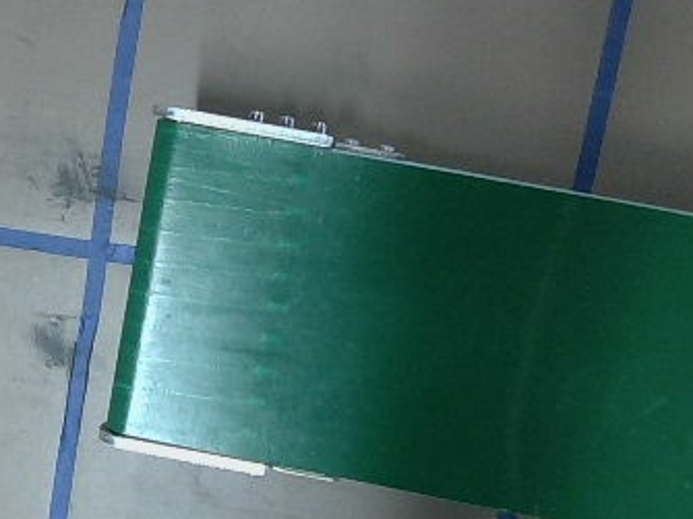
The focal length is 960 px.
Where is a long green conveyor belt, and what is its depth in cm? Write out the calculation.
Position in the image: (545, 352)
Edges: (493, 506), (552, 191)
Size in the image = √((552 - 493)² + (506 - 191)²) = 320 px
Actual size ≈ 14.5 cm
Depth = focal length · actual size / size in the image = 960 · 14.5 / 320 = 43.5 cm
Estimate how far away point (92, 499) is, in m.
0.527
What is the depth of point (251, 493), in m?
0.520
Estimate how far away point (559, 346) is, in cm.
42.6
